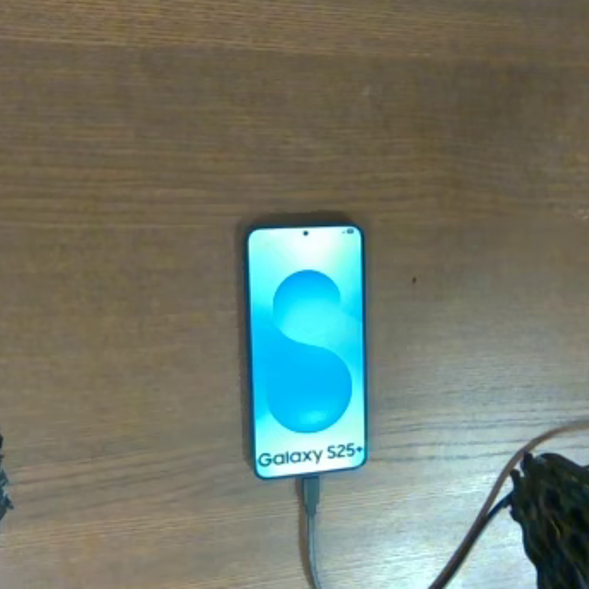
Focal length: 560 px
What is the maximum extent of the phone at pixel (306, 260)? Tell me briefly.
It's about 0.155 meters long.

Could you tell me the width of the phone at pixel (306, 260)? Tell me briefly.
0.073 meters

